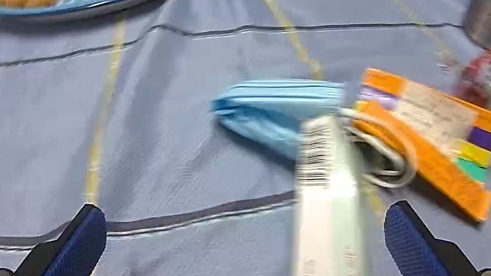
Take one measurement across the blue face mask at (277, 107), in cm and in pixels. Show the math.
Actual span ≈ 4.3 cm
Edges: (277, 80), (277, 153)
Apparent span = 153 - 80 = 73 px
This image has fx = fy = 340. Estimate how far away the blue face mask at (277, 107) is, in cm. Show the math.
Depth = focal length × actual span / apparent span = 340 × 4.3 / 73 = 20.0 cm
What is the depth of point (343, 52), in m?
0.284
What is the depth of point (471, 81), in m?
0.211
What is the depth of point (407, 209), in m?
0.101
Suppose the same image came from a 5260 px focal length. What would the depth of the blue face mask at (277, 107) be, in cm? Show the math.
Depth = focal length × actual span / apparent span = 5260 × 4.3 / 73 = 309.8 cm
